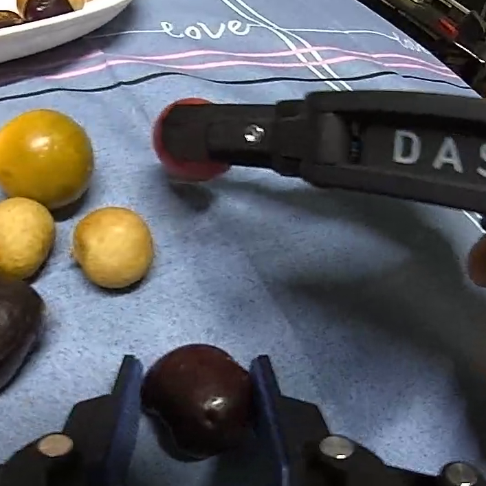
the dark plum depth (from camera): 107 millimeters
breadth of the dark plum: 30 millimeters
